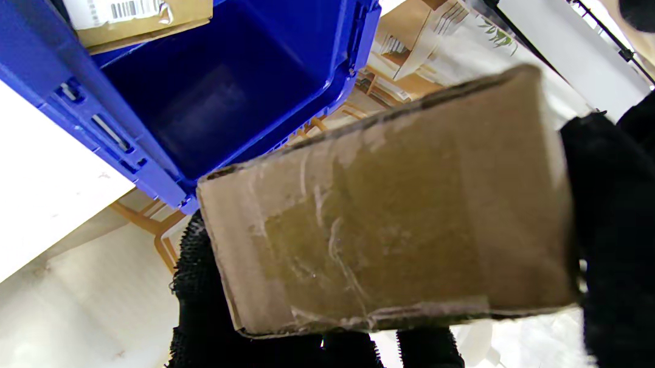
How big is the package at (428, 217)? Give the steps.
Physical size ~ 8.8 cm
Edge pixels: (221, 276), (567, 179)
Size in pixels = sqrt((567 - 221)**2 + (276 - 179)**2) = 359 px
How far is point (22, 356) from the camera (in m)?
0.447
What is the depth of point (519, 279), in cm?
6.7
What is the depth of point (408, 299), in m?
0.075
